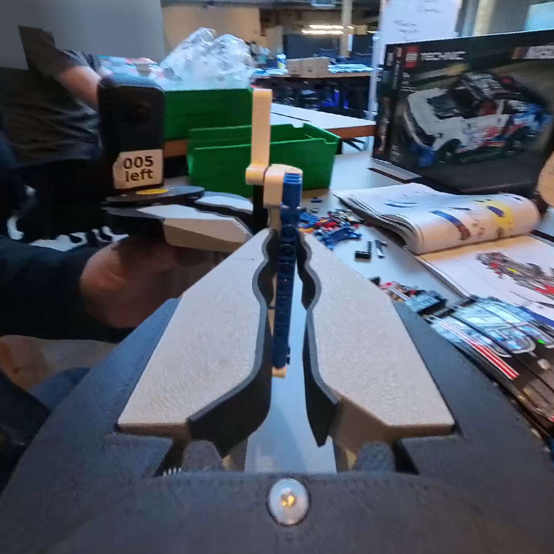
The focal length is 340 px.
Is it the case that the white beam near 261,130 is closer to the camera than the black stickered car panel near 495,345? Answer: yes
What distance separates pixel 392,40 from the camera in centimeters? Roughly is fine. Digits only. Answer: 292
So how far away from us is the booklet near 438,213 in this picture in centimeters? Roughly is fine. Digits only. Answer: 46
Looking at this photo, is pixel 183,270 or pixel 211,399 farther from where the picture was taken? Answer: pixel 183,270
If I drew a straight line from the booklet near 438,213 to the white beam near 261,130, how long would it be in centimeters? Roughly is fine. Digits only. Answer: 39
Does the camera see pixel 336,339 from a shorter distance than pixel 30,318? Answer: yes
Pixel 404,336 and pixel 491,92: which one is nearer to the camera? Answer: pixel 404,336
